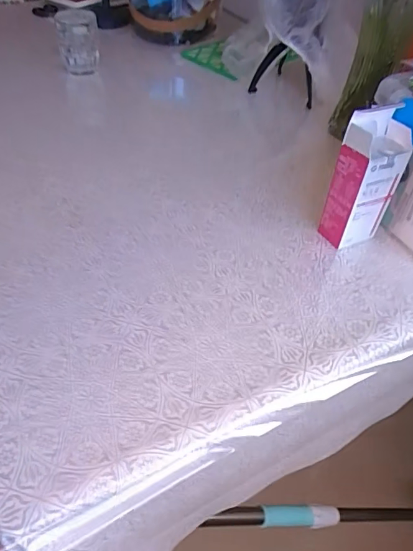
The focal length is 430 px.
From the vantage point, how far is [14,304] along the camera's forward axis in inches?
17.54

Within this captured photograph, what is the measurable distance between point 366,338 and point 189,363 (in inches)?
6.97

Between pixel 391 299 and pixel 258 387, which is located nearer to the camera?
pixel 258 387

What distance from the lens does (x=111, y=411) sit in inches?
14.40

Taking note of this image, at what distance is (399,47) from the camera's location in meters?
0.61

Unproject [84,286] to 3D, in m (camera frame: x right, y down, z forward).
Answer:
(-0.134, 0.012, 0.469)

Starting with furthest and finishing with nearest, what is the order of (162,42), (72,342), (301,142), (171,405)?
(162,42), (301,142), (72,342), (171,405)

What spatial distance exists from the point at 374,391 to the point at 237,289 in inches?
7.73

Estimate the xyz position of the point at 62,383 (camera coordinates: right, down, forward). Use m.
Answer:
(-0.131, 0.098, 0.382)

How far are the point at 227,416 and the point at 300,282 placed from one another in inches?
7.51

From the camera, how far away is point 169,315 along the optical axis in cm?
44.2

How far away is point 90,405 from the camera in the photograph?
0.37 meters

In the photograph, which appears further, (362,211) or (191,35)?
(191,35)

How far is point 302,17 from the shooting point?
26.76 inches

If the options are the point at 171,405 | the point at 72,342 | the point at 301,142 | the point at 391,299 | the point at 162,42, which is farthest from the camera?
the point at 162,42

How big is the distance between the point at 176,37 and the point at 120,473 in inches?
36.15

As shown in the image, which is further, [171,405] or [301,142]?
[301,142]

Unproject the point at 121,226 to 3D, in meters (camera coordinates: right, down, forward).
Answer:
(-0.108, -0.061, 0.547)

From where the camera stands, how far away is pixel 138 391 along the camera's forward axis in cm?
37.9

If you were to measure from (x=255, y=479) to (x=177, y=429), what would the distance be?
0.673ft

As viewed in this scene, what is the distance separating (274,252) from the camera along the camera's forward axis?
522mm

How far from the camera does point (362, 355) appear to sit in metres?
0.42

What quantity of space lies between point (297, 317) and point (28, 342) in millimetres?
272
